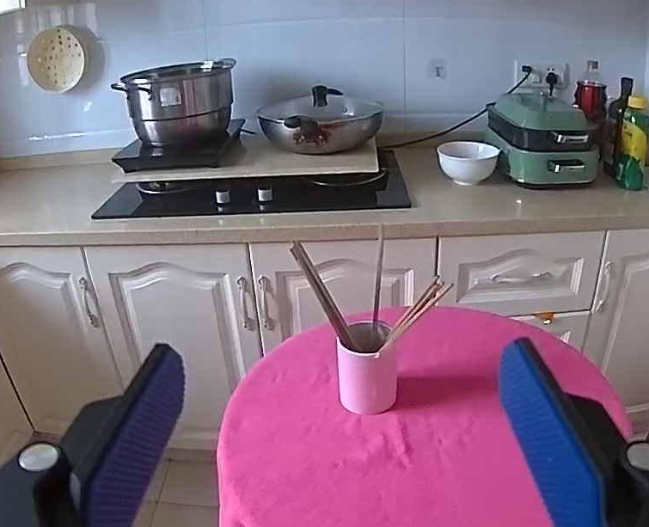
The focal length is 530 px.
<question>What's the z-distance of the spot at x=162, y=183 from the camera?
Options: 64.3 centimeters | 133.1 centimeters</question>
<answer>133.1 centimeters</answer>
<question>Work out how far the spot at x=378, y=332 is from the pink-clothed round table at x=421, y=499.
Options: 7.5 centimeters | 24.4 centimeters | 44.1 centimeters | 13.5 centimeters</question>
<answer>24.4 centimeters</answer>
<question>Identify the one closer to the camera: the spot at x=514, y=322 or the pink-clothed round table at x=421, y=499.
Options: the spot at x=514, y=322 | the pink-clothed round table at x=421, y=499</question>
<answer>the pink-clothed round table at x=421, y=499</answer>
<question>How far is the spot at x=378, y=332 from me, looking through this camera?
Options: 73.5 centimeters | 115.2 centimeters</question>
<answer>73.5 centimeters</answer>
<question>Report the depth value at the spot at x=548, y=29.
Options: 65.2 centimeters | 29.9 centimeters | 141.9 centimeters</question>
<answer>141.9 centimeters</answer>
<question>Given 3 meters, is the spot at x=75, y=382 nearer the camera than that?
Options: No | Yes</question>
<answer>Yes</answer>
